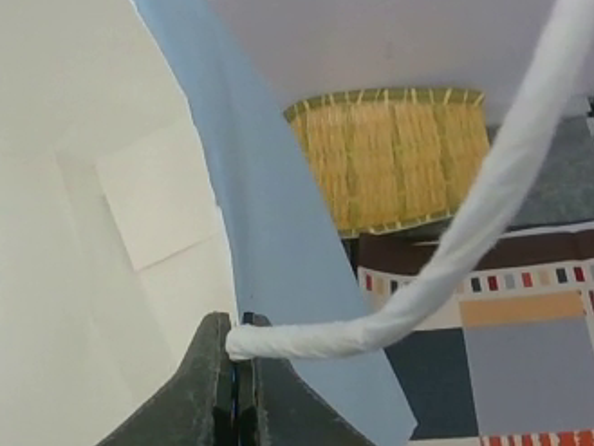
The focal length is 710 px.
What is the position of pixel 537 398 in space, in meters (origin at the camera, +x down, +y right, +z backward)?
(0.137, 0.187, -0.561)

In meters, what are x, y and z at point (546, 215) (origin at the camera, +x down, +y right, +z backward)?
(-0.006, 0.223, -0.649)

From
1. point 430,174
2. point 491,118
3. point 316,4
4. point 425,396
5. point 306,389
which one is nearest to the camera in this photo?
point 306,389

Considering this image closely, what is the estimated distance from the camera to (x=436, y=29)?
0.654 meters

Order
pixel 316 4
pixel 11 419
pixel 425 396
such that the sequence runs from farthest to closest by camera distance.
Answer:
1. pixel 316 4
2. pixel 425 396
3. pixel 11 419

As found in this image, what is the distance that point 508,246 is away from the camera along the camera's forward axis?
636 mm

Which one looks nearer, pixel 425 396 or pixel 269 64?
pixel 425 396

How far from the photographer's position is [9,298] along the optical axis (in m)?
0.254

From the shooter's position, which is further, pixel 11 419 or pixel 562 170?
pixel 562 170

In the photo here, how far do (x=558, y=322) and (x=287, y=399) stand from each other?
1.781 ft

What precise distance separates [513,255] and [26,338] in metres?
0.474

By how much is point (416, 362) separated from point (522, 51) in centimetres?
31.3

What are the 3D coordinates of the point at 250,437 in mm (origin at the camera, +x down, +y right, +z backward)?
(26, -6, -84)

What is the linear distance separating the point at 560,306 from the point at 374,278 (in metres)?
0.154

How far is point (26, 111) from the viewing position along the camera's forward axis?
0.254 m

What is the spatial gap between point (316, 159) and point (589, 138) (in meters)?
0.259

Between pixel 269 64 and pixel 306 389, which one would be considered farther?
pixel 269 64

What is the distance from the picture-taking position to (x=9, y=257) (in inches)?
10.11

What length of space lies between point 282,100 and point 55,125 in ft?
1.530

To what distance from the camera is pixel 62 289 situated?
264 mm

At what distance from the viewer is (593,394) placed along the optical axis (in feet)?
1.829

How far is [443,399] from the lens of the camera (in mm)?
570

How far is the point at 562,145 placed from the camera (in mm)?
689
